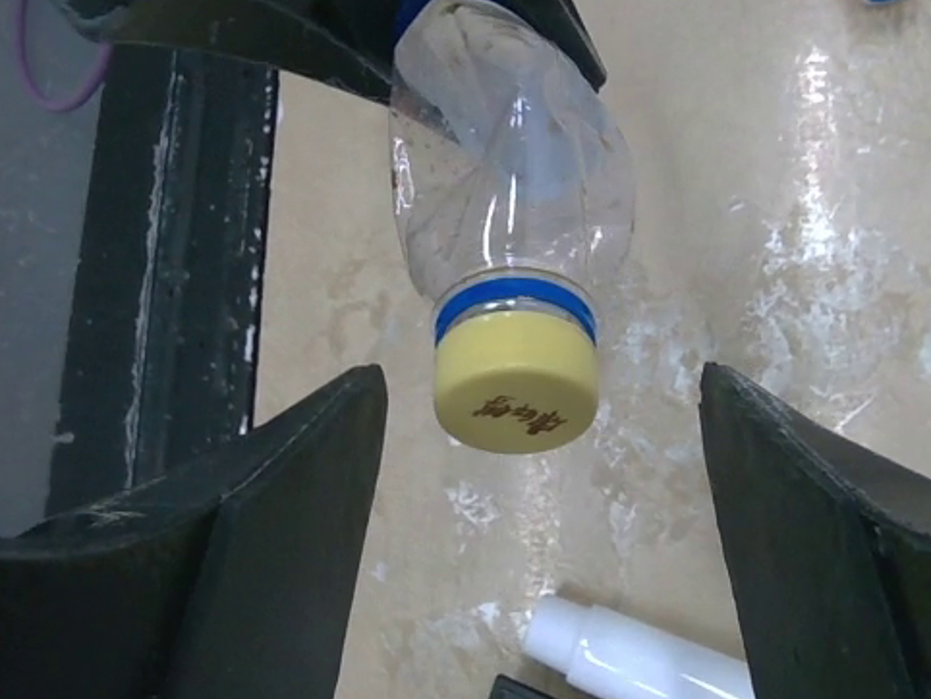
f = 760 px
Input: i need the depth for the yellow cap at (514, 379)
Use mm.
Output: 127 mm
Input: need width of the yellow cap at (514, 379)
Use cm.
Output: 2.8 cm
